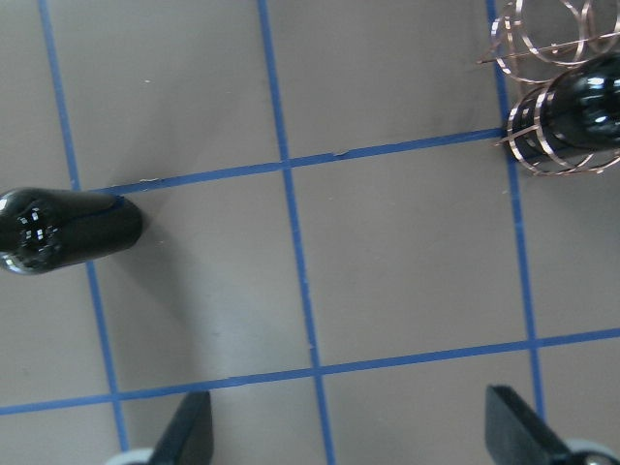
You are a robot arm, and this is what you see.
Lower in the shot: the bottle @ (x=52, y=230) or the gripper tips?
The gripper tips.
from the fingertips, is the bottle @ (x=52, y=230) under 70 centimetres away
Yes.
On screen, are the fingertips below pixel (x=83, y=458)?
No.
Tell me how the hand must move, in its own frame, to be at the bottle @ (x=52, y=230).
Left by 21.8 centimetres, up by 4.2 centimetres, forward by 20.0 centimetres.
